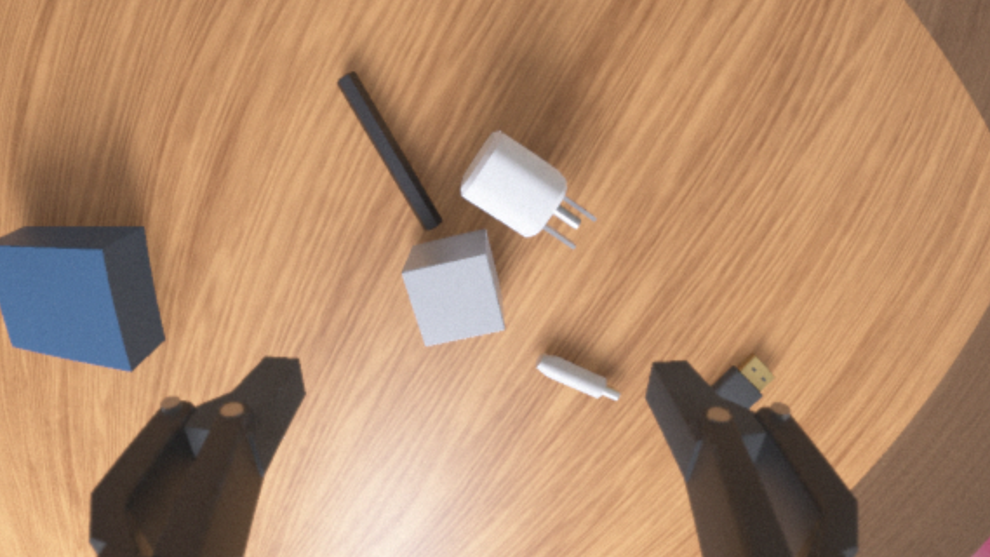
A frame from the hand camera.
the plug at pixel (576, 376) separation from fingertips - 11.6cm
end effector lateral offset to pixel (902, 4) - 21.4cm right
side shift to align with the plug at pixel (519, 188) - 1.4cm right
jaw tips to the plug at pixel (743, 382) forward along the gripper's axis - 9.2cm
